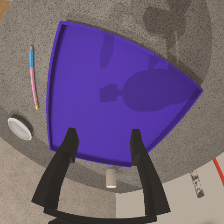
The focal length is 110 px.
### Given the tray seen at (111, 93) and the cylinder seen at (111, 178), return the one closer to the camera.
The tray is the nearer one.

### Which is nearer to the camera, would you say: the bowl seen at (19, 129) or the pencil seen at (33, 77)?
I'd say the pencil.

### Could you tell me how far apart the bowl seen at (19, 129) and the cylinder seen at (111, 178) really are?
I'd say 34.7 centimetres.

### i need the depth for the point at (144, 161)
It's 8.3 centimetres away.

### Tell me how far into the scene the point at (60, 97) sits, measured from the camera.
Roughly 18.5 centimetres from the viewpoint.

### distance from camera to the point at (96, 166)?
Roughly 36.7 centimetres.

### Is the camera closer to the point at (200, 186) than to the point at (140, 97)? Reply YES or NO.
NO

### What's the straight distance from the pencil seen at (33, 77) over to the tray seen at (111, 93)?
roughly 14.9 centimetres

